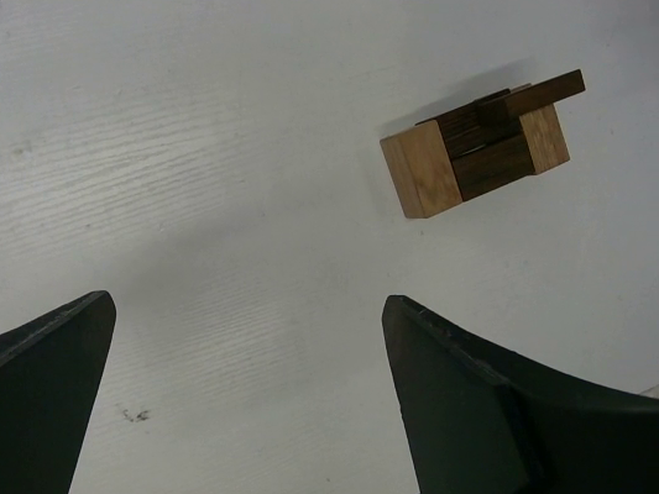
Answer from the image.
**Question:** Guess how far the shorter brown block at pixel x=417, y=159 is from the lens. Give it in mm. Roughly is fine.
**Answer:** 315 mm

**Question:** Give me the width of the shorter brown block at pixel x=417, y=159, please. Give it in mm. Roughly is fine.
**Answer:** 38 mm

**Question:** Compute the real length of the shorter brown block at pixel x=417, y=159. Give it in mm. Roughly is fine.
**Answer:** 57 mm

